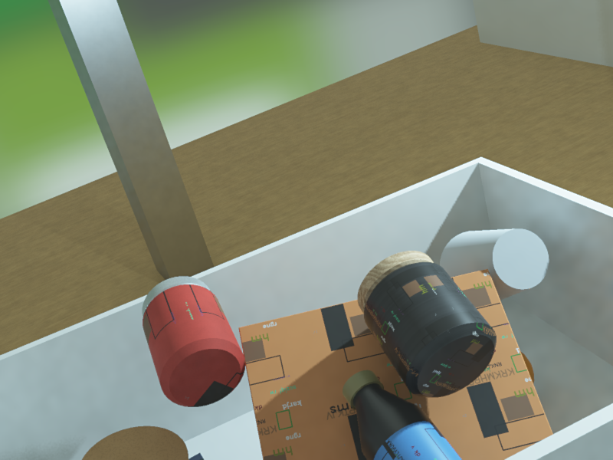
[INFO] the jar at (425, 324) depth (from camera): 0.530 meters.
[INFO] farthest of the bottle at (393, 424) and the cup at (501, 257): The cup.
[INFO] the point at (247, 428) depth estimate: 0.767 meters.
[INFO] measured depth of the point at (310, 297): 0.776 meters.
